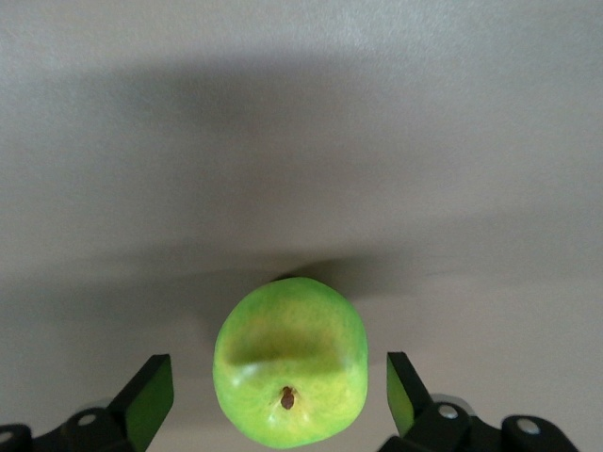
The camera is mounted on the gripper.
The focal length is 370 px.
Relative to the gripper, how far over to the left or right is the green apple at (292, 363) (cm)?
Right by 0.6 centimeters
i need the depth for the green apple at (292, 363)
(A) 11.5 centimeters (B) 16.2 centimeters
(B)
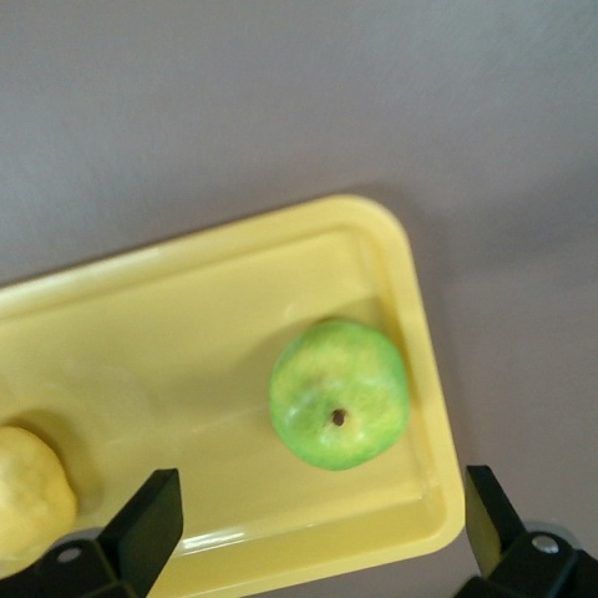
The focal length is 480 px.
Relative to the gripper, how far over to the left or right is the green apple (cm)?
Right by 0.4 centimeters
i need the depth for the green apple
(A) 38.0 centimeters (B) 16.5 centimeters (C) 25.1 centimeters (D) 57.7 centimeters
(C)
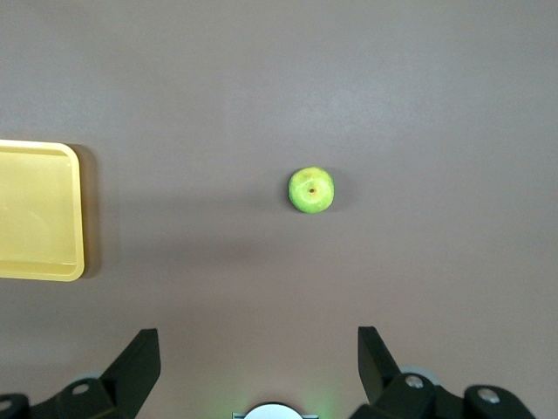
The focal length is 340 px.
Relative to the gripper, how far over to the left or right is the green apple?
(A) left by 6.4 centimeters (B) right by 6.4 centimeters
(B)
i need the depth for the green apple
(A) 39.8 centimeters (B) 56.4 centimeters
(B)
